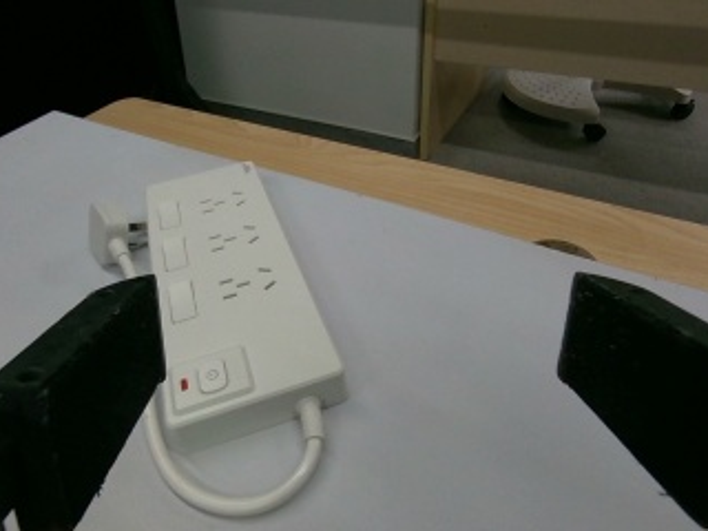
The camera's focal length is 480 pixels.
Okay, point (640, 195) versus point (684, 38): which one's closer to the camera? point (684, 38)
How much distance lies between point (264, 355) and point (640, 195), point to point? 1463 mm
How far is point (474, 487) from where the picture was taken? 209 mm
whether point (456, 492) is farther from the viewer than point (96, 186)
True or false? false
Could you estimate how far point (264, 355) is from the camera? 234 mm
Please verify whether the lens is less than 500 mm from point (54, 213). True or false? true
